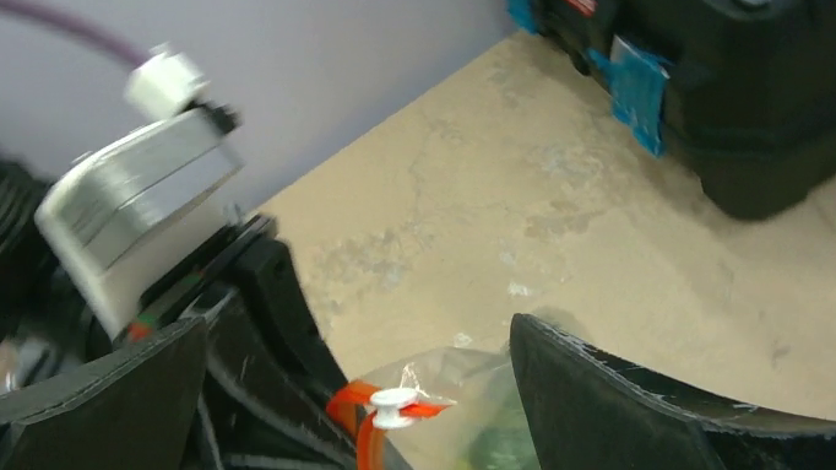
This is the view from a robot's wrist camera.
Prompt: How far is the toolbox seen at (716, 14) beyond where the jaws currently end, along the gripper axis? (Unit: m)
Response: 0.211

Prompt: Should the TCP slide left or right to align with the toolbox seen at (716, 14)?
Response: right

